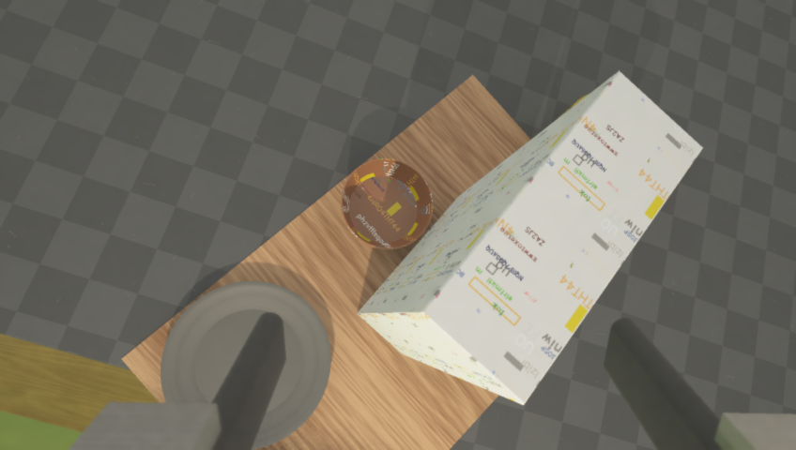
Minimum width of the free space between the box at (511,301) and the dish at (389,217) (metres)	0.005
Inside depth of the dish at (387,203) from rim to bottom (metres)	0.025
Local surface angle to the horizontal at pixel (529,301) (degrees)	0
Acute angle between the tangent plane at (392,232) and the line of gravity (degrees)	90
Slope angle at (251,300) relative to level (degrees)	18
